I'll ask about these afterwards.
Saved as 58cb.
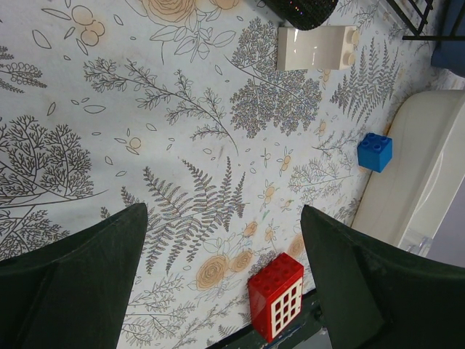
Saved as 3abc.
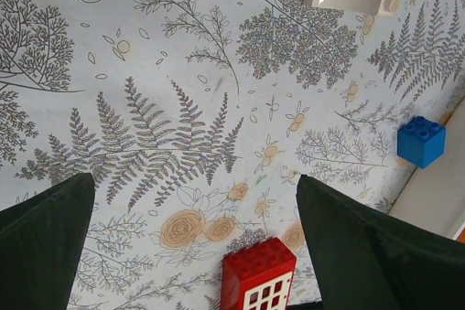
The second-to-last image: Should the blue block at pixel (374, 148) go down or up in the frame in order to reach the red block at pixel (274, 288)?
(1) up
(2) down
2
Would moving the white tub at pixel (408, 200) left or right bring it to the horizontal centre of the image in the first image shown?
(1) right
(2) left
2
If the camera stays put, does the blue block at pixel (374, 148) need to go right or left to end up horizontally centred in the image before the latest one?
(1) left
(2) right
1
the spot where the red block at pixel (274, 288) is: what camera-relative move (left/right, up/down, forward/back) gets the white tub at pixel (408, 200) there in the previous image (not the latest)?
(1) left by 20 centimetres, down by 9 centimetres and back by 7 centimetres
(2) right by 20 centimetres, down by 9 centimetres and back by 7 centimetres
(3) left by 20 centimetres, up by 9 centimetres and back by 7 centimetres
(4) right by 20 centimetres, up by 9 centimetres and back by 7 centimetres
1
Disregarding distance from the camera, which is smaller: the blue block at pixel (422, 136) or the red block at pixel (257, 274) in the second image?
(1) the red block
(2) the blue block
2
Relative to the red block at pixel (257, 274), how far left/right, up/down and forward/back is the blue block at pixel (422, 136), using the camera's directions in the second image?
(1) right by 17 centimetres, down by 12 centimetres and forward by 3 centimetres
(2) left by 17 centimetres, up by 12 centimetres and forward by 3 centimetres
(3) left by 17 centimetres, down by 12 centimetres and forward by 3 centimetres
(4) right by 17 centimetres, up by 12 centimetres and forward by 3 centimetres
4
